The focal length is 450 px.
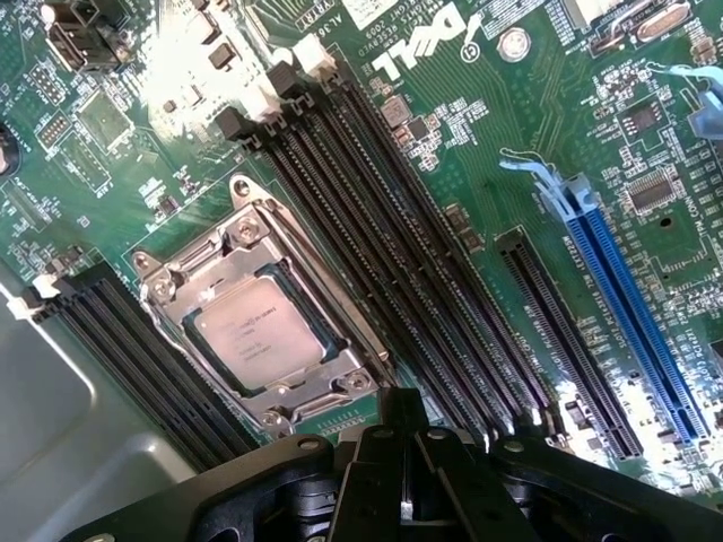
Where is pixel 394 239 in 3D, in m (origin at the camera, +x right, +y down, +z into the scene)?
(0.011, -0.011, 0.141)

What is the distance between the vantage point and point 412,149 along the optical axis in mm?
133

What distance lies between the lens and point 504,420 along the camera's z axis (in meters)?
0.162

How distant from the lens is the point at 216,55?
0.439 ft

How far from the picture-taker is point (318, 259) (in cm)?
15.4

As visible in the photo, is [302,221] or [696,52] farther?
[302,221]

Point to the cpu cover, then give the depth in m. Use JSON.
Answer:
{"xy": [295, 262], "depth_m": 0.152}

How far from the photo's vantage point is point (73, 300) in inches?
7.17

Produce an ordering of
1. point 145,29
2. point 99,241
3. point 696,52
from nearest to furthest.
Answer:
point 696,52
point 145,29
point 99,241

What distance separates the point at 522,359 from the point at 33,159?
19.3 centimetres

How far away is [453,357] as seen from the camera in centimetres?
15.5

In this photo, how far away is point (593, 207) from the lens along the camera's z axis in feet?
0.373

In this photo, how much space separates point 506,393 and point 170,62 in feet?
0.517

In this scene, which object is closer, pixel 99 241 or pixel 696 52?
pixel 696 52

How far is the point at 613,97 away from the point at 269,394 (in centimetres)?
15.3

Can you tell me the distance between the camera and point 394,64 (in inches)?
4.92

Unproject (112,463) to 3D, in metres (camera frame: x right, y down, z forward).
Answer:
(-0.110, 0.083, 0.194)

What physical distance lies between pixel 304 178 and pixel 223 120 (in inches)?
1.18

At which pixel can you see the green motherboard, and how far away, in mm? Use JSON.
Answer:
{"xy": [475, 123], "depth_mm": 127}
